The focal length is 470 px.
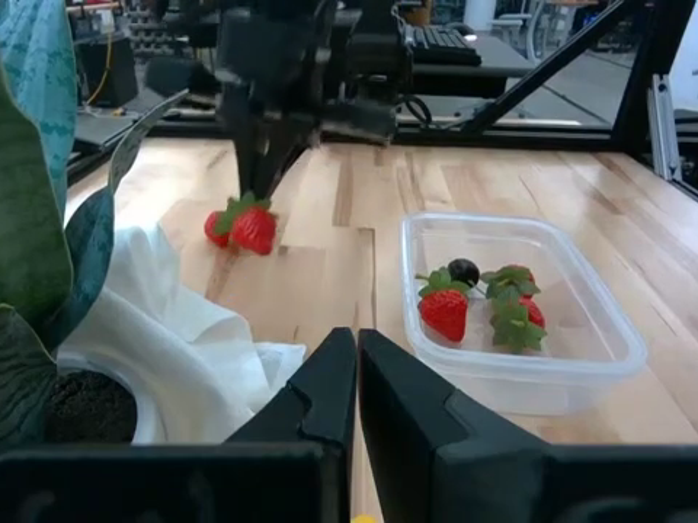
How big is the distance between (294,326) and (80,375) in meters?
0.18

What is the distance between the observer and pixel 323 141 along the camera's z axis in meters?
0.73

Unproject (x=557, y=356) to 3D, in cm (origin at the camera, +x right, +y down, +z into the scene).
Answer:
(14.3, 6.6, 33.4)

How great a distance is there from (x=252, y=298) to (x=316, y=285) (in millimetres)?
56

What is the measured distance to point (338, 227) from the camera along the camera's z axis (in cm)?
48.9

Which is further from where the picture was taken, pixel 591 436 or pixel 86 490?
pixel 591 436

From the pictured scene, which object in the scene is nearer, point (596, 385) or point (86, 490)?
point (86, 490)

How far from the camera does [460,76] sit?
3.295 ft

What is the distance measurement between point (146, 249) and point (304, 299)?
190 millimetres

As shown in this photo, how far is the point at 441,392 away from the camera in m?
0.07

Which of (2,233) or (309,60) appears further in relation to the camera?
(309,60)

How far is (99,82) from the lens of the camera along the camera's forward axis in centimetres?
324.4

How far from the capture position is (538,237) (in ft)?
1.35

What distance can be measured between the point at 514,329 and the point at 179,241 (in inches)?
12.16

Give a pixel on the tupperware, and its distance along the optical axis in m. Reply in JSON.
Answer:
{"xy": [588, 337], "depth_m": 0.314}

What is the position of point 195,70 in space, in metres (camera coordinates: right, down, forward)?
(-0.110, -0.137, 0.329)

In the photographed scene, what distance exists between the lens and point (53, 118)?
0.500ft

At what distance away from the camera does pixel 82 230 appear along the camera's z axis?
15.0 cm
